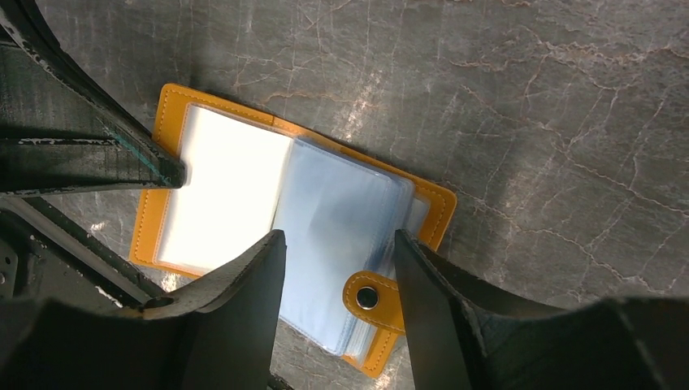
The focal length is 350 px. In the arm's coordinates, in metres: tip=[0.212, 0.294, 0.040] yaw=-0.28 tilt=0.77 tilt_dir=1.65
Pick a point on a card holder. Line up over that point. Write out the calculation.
Card holder: at (325, 211)
Going straight down, the gripper lands at: (349, 228)
Error right in the picture ≈ -0.013 m
Error up in the picture ≈ 0.007 m
Picture right, in the arm's axes = (cos(yaw), sin(yaw)) = (cos(-0.28), sin(-0.28)) = (0.961, -0.276)
Picture up, in the arm's axes = (-sin(yaw), cos(yaw)) = (0.276, 0.961)
Move = error right · picture right + error up · picture up = -0.013 · (0.961, -0.276) + 0.007 · (0.276, 0.961) = (-0.011, 0.010) m
Target = tip + move = (0.212, 0.294) + (-0.011, 0.010) = (0.201, 0.304) m
Distance to move = √((-0.011)² + 0.010²) = 0.015 m
Already lined up (within 0.02 m)? 0.015 < 0.02, so yes
